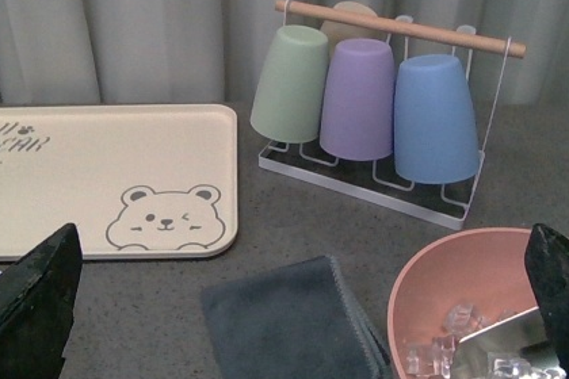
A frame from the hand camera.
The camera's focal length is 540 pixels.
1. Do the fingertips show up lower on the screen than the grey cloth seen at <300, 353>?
No.
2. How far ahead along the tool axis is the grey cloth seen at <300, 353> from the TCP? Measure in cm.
Around 18.7 centimeters forward.
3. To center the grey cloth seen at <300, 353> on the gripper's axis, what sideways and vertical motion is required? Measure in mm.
It's 30 millimeters to the right and 290 millimeters down.
